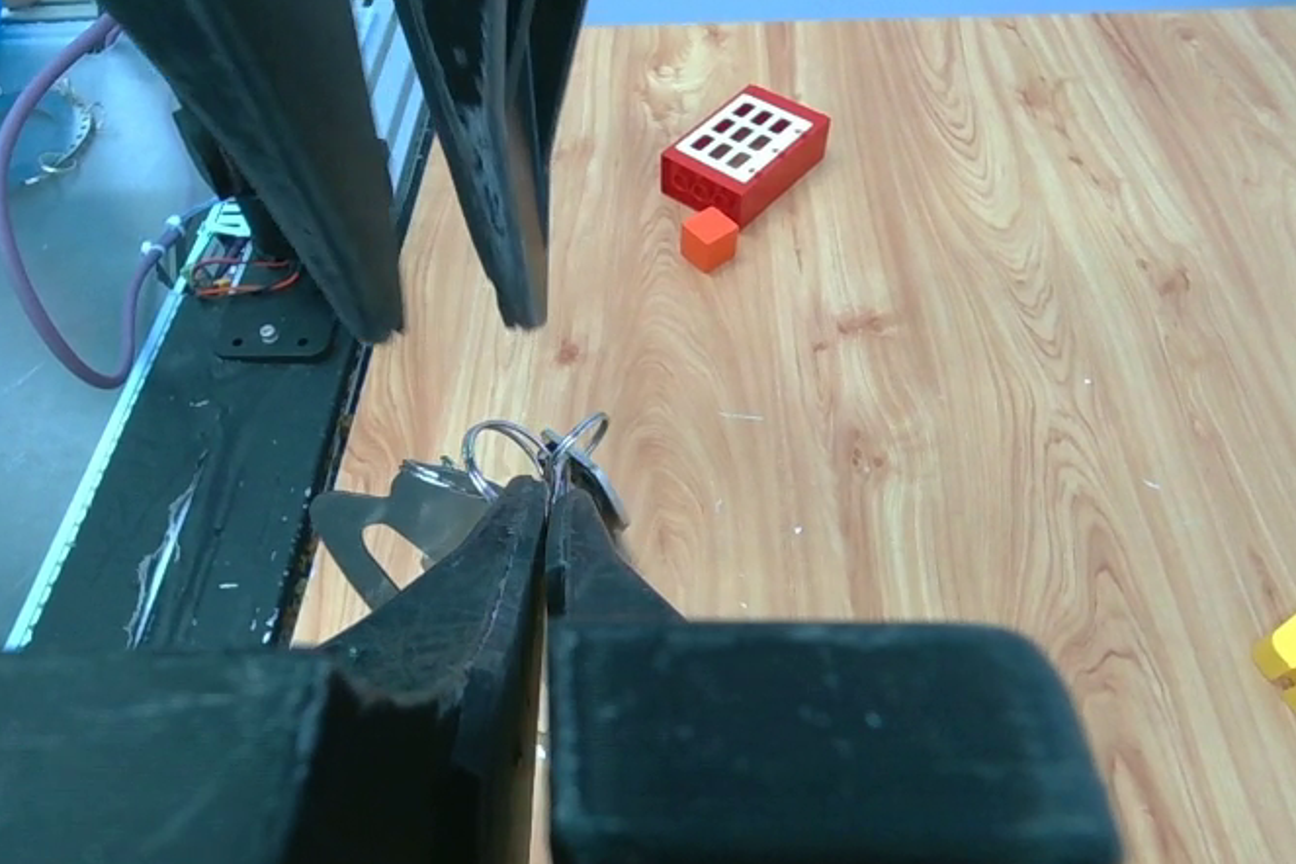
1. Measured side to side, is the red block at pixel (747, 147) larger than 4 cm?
Yes
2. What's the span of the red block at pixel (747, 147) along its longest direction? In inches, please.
4.1 in
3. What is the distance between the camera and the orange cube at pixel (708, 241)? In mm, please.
497 mm
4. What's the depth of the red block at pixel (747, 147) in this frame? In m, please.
0.529 m
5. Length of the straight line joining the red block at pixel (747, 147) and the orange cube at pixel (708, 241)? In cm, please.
7.9 cm
